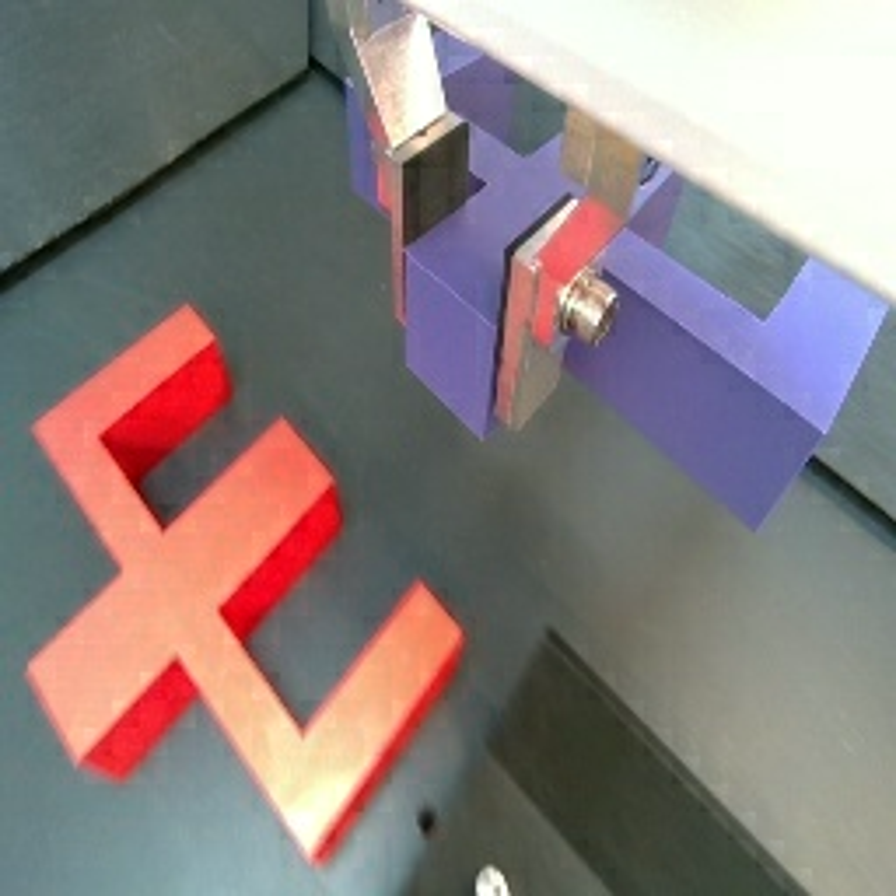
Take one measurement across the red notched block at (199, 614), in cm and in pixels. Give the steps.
Physical span ≈ 15.5 cm
Opposite edges: (40, 424), (357, 802)
Span in the image = √((357 - 40)² + (802 - 424)²) = 493 px
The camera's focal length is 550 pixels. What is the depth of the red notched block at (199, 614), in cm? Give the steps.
Distance = focal length · physical span / span in the image = 550 · 15.5 / 493 = 17.3 cm
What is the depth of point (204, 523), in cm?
19.1
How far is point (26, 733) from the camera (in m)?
0.19
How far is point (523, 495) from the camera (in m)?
0.24
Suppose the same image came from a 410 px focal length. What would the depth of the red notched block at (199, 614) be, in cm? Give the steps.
Distance = focal length · physical span / span in the image = 410 · 15.5 / 493 = 12.9 cm
